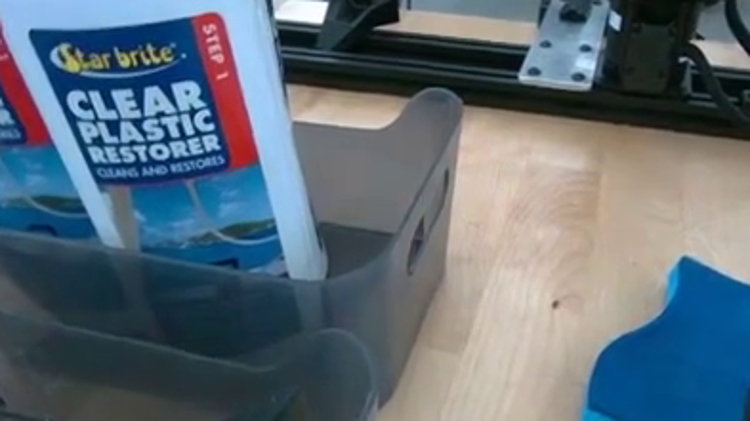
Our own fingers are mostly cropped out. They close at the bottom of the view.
[INFO] TCP aim correction toward the white bottle @ [140, 27]: left 9.5 cm and up 6.8 cm
[INFO] the blue sponge @ [729, 340] L-R distance from jaws: right 9.9 cm
[INFO] forward reach from the jaw tips to the blue sponge @ [729, 340]: 13.8 cm
[INFO] fingertip plane to the white bottle @ [140, 27]: 7.8 cm
